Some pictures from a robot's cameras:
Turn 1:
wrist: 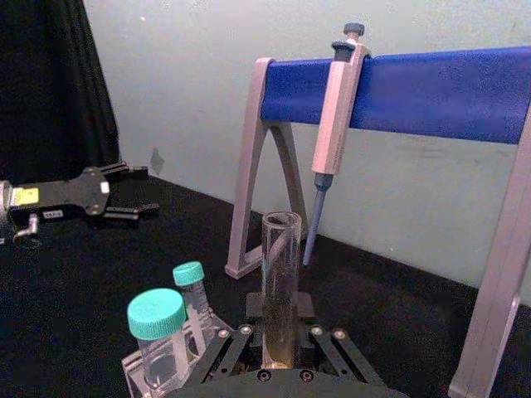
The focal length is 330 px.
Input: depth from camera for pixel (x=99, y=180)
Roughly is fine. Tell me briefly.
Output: Approximately 395 mm.
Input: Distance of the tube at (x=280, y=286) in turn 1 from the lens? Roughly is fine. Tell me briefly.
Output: 138 mm, roughly.
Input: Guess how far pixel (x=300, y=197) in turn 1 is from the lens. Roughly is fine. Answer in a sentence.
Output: Pixel (x=300, y=197) in turn 1 sits about 509 mm away.
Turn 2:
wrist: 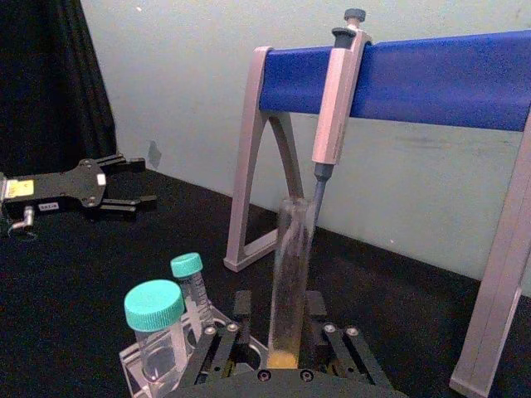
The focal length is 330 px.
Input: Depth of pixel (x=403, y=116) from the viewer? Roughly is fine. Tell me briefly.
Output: Somewhere near 280 mm.
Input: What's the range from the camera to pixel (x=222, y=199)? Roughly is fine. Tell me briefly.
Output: Looks like 671 mm.
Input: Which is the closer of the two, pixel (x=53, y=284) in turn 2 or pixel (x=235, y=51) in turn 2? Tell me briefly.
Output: Closer: pixel (x=53, y=284) in turn 2
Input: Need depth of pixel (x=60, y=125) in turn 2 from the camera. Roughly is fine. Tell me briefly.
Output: Roughly 895 mm.
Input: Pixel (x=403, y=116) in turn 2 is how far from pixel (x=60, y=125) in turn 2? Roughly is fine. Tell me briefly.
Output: Around 928 mm.
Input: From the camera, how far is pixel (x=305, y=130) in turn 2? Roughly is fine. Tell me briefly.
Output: Close to 512 mm.
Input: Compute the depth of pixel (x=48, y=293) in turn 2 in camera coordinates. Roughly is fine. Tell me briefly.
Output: Around 403 mm.
